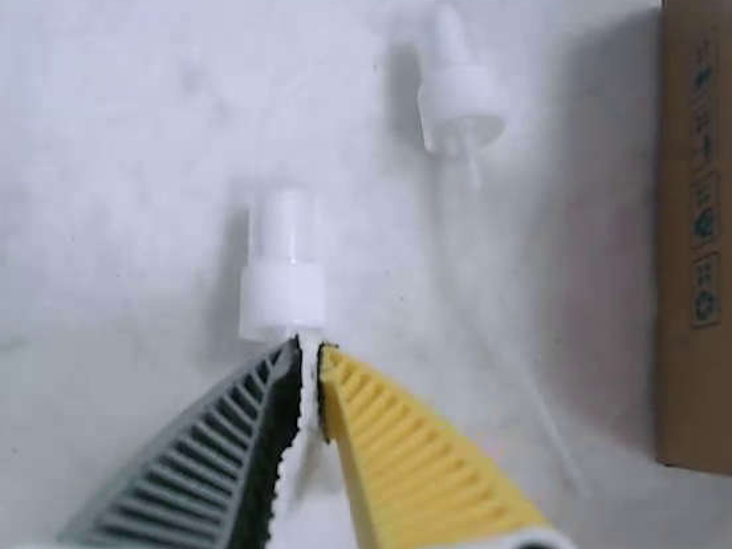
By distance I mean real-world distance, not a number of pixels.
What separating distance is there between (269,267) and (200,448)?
67mm

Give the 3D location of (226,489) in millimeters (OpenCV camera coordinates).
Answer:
(-21, 32, 88)

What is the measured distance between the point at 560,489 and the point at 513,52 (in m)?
0.136

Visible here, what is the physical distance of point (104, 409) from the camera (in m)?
0.155

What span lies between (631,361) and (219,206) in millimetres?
127

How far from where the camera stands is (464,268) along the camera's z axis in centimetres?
17.6

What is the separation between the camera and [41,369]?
156mm

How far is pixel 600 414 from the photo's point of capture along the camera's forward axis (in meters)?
0.168

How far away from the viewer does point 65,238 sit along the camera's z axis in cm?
16.6

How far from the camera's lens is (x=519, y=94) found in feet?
0.638

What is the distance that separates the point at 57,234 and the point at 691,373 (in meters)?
0.174

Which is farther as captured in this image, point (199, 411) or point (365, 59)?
point (365, 59)

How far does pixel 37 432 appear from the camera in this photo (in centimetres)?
15.1

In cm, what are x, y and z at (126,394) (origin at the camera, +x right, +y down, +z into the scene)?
(-6.3, 3.1, 15.6)

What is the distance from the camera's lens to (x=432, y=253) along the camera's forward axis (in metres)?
0.176

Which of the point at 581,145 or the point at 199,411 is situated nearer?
the point at 199,411

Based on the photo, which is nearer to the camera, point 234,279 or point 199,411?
point 199,411

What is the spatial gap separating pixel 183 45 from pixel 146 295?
81mm

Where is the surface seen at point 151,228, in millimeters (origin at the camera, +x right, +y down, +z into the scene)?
(-61, -13, 169)

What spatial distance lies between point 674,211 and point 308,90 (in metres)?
0.114

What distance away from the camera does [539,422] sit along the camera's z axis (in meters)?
0.166
